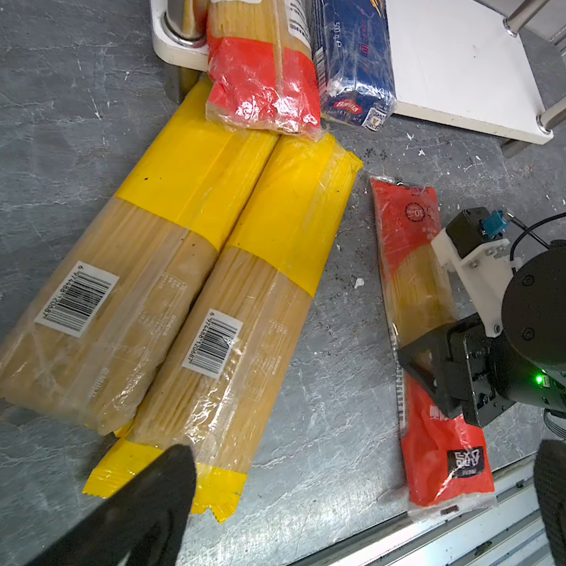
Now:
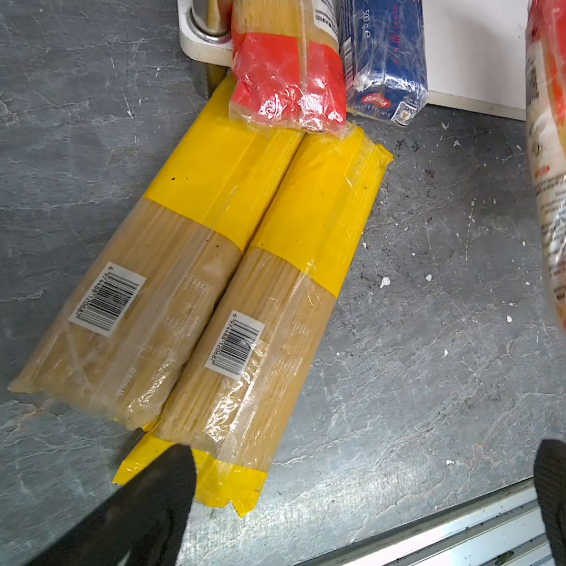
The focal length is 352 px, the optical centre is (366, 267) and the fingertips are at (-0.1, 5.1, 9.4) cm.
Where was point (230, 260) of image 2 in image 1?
[207, 259]
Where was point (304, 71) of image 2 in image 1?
[279, 74]
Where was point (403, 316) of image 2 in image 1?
[378, 316]
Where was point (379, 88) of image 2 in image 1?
[350, 94]
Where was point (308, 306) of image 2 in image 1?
[285, 305]
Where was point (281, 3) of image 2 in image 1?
[256, 11]
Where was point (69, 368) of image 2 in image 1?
[36, 370]
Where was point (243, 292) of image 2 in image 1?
[220, 290]
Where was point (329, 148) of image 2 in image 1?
[303, 152]
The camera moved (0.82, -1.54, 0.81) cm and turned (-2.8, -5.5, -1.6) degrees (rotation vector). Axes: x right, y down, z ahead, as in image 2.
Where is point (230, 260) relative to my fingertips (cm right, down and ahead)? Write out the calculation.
Same point in image 1: (207, 259)
Lens distortion: small
Corrected for the turn = (207, 259) rotated by (2.8, 5.5, 1.6) degrees = (246, 239)
Parallax in y = 239 - 260 = -21 px
Pixels from centre = 239 - 267 = -28 px
Depth = (focal length * move down - pixels from centre * move ahead) / parallax = (352 * (-1.54) - (-28) * 0.81) / (-21) = (-542.08 - (-22.68)) / (-21) = -519.4 / (-21) = 24.7 cm
Right of the camera = (x - centre x) * depth / focal length = (230 - 366) * 24.7 / 352 = -9.5 cm
Down from the camera = (y - centre y) * depth / focal length = (260 - 267) * 24.7 / 352 = -0.5 cm
From the fingertips = (right, down, depth) - fingertips = (-9.5, -0.5, 24.7) - (-0.1, 5.1, 9.4) = (-9.4, -5.6, 15.3) cm
Would closing now pinch that exact spot? no
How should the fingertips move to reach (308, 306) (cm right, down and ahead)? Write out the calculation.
Same point in image 1: (285, 305)
Lens distortion: small
Corrected for the turn = (285, 305) rotated by (2.8, 5.5, 1.6) degrees = (319, 285)
Parallax in y = 285 - 306 = -21 px
Pixels from centre = 285 - 267 = 18 px
Depth = (focal length * move down - pixels from centre * move ahead) / parallax = (352 * (-1.54) - 18 * 0.81) / (-21) = (-542.08 - 14.58) / (-21) = -556.66 / (-21) = 26.5 cm
Right of the camera ~ -4.3 cm
Down from the camera ~ 2.8 cm
From the fingertips = (right, down, depth) - fingertips = (-4.3, 2.8, 26.5) - (-0.1, 5.1, 9.4) = (-4.2, -2.3, 17.1) cm
Would closing now pinch that exact spot? no
